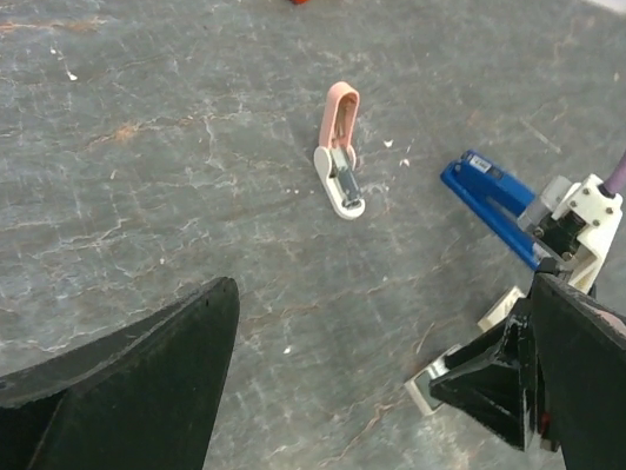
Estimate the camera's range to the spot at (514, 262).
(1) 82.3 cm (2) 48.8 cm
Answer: 2
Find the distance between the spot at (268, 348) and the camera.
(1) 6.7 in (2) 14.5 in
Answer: 2
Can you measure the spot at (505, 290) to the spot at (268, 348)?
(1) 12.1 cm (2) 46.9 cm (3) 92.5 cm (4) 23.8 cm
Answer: 4
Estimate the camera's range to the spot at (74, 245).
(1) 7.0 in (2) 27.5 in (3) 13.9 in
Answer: 3
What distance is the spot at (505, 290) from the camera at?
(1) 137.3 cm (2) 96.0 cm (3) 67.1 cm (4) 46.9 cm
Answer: 4
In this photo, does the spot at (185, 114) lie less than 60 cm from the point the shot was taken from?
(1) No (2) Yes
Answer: 2
